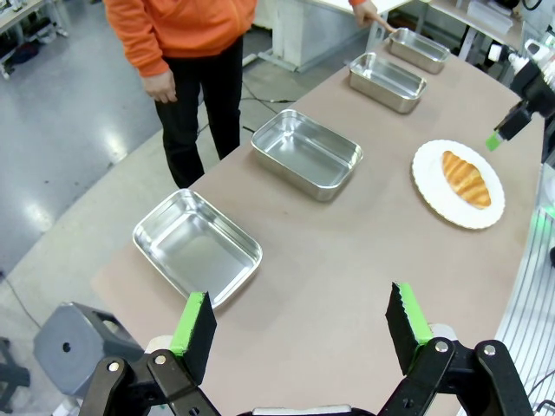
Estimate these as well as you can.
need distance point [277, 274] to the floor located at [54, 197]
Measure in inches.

About 72.5 in.

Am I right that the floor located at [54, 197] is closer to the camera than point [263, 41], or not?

yes

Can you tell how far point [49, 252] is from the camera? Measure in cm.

145.1 cm.

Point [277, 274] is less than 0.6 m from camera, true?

yes

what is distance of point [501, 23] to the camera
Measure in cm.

Around 122.7 cm.

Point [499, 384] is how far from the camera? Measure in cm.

It's about 6.8 cm away.

